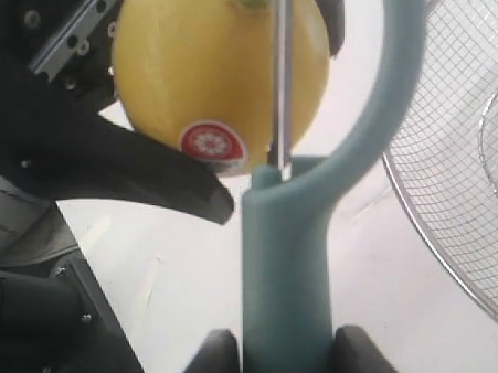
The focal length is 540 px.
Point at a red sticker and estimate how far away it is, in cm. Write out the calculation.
Pixel: (208, 141)
Edges: (187, 129), (244, 160)
Size in the image = √((244 - 187)² + (160 - 129)²) = 65 px
Physical size ≈ 1.6 cm
Distance = focal length × physical size / size in the image = 540 × 1.6 / 65 = 13.3 cm
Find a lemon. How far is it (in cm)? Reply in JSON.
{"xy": [191, 53], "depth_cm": 11.9}
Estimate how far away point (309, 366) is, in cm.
10.7
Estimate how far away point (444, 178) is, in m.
0.37
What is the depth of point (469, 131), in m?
0.37
